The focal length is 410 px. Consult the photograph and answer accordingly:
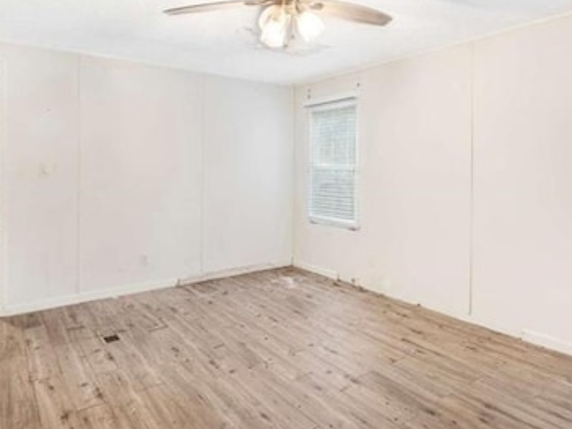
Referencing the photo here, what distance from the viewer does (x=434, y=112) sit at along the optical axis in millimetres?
3714

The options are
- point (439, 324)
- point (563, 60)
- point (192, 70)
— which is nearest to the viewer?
point (563, 60)

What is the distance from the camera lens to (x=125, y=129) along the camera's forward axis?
422 centimetres

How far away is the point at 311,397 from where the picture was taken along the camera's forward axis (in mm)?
2530

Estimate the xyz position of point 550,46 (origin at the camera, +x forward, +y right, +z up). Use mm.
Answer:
(2880, 1927, 1240)

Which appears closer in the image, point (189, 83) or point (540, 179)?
point (540, 179)

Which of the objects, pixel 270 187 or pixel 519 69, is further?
pixel 270 187

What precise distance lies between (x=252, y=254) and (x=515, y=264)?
2975mm

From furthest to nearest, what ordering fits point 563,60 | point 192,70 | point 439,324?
point 192,70 > point 439,324 > point 563,60

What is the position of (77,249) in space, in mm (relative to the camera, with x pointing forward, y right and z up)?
(4067, -2014, -304)

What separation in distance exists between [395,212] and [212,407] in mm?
2566

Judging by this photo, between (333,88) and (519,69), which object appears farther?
(333,88)

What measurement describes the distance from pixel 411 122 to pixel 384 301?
1.77 metres

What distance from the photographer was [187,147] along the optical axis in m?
4.62

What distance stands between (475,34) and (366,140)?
59.1 inches

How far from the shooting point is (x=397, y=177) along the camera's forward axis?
412 cm

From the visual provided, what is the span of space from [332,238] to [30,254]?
310 cm

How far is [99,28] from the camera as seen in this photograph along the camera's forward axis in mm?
3111

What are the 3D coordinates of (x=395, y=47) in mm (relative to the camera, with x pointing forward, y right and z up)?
(3616, 1004, 1539)

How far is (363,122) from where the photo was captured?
440cm

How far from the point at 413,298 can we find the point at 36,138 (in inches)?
151

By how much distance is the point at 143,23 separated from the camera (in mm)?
2988

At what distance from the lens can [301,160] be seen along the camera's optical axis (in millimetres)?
5359
